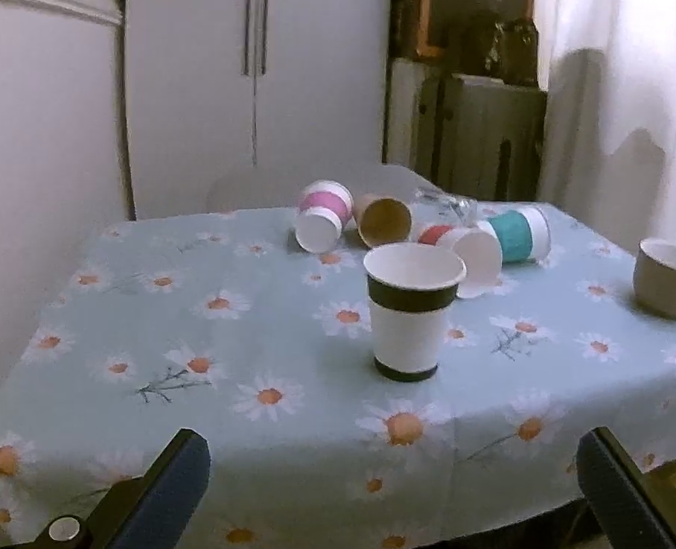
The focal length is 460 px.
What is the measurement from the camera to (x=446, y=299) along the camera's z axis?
313mm

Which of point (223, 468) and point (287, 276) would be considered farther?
point (287, 276)

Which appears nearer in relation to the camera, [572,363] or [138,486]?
[138,486]

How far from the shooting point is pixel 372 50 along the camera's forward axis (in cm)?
162.3

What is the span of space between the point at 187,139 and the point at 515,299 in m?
1.51

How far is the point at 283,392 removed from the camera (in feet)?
1.11

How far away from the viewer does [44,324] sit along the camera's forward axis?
42.3 centimetres

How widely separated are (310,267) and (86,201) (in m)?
1.10

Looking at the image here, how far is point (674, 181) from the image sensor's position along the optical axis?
903 mm

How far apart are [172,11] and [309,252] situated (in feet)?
4.62

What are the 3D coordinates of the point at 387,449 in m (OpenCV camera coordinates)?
(0.033, 0.121, 0.303)

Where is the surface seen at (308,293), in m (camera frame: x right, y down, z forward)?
(-0.031, 0.020, 0.483)

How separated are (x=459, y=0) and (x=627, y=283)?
1.24 metres

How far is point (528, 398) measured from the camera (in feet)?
1.07

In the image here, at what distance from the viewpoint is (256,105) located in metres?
1.65

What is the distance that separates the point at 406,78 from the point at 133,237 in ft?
4.12

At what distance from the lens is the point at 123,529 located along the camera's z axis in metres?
0.07

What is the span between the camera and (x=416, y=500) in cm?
32.7

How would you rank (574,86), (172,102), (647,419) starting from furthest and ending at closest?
(172,102)
(574,86)
(647,419)

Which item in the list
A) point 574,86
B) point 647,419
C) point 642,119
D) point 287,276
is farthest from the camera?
point 574,86

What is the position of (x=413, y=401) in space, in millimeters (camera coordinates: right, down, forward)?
(55, 94, 329)

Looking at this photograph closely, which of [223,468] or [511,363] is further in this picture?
[511,363]

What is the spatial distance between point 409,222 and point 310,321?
21.7cm
